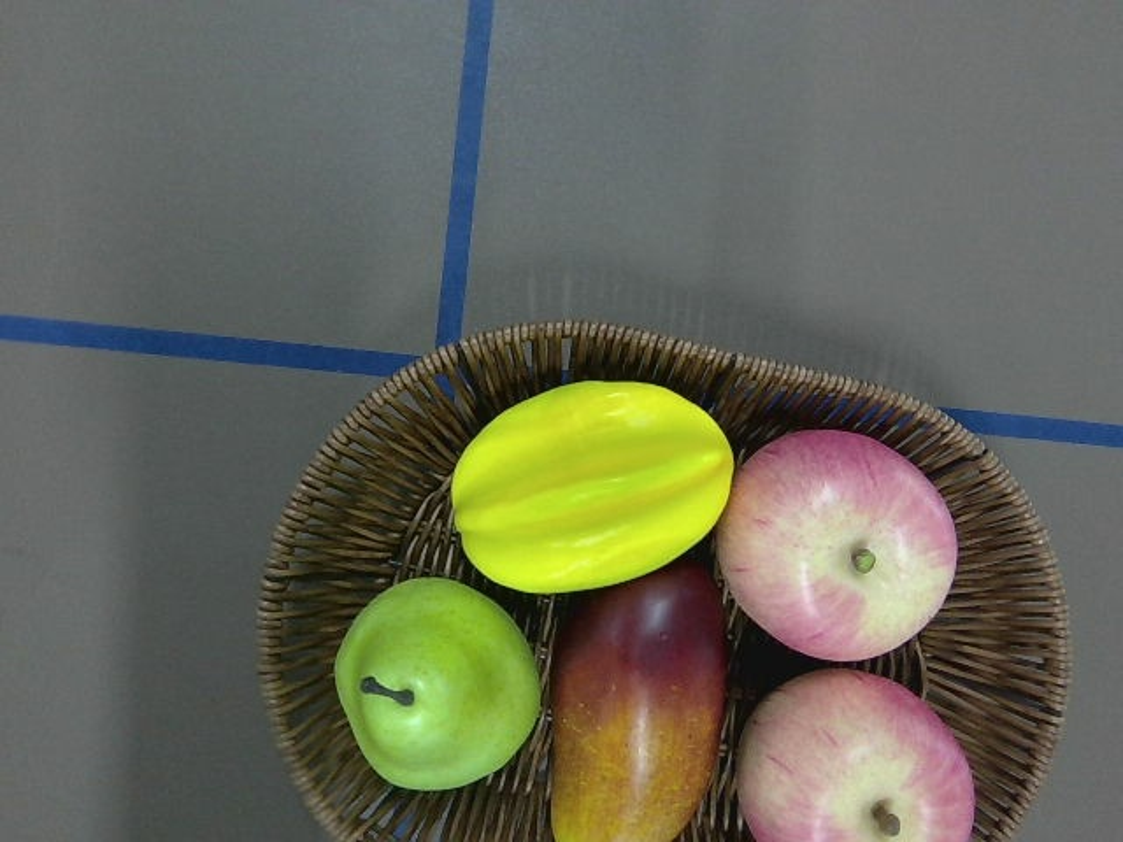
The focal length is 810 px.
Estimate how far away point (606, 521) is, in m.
0.27
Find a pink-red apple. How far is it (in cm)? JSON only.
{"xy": [836, 530], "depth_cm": 27.4}
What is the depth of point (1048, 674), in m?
0.31
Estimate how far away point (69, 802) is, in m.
0.33
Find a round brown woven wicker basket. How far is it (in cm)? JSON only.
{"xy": [364, 525], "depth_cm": 31.5}
